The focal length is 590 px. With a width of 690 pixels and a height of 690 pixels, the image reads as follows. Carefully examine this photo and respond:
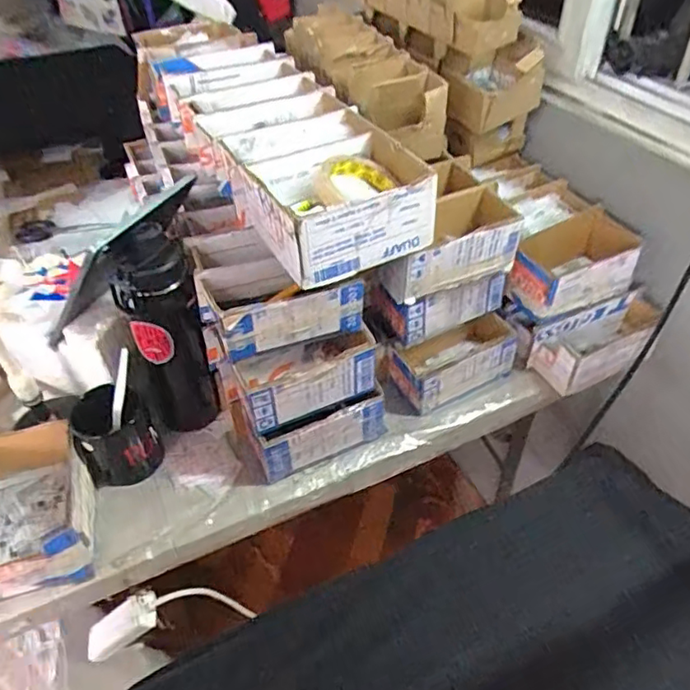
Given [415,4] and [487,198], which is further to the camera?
[415,4]

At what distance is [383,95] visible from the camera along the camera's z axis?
2.401 feet

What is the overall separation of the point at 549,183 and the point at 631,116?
0.135 m

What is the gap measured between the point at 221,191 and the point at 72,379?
330mm

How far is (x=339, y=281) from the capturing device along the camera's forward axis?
1.892 feet

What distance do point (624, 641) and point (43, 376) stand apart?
2.391ft

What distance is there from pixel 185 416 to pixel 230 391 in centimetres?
15.7

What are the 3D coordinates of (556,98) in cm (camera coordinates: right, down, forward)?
(31.2, -36.4, 86.6)

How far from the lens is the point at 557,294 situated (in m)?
0.730

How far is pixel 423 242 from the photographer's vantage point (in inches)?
23.46

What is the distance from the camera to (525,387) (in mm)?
799

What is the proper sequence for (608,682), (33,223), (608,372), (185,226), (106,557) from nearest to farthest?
(608,682) < (106,557) < (185,226) < (608,372) < (33,223)

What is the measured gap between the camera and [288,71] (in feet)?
2.599

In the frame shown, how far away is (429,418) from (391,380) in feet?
0.231

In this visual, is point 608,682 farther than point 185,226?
No

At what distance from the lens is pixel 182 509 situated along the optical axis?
67.8 centimetres

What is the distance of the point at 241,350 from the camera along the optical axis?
60.5 cm

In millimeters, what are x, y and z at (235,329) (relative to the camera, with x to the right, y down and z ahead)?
(-107, -15, 572)

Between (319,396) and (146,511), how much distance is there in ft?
0.801

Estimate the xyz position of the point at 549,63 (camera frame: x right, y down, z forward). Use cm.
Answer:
(29.1, -40.0, 83.6)

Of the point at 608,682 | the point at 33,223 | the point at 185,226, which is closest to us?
the point at 608,682

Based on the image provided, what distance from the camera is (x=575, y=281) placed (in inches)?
28.77

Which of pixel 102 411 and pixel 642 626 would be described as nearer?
pixel 642 626
